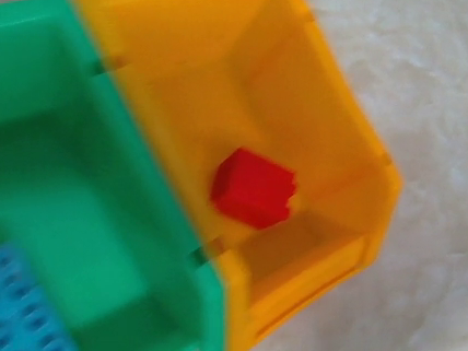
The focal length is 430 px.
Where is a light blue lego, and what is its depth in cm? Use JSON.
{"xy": [12, 313], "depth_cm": 19.2}
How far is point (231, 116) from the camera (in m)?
0.29
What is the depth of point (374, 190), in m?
0.24
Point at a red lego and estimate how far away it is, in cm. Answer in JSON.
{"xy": [253, 187], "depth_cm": 24.7}
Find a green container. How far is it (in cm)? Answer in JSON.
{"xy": [117, 100], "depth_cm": 17.7}
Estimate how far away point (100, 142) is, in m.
0.20
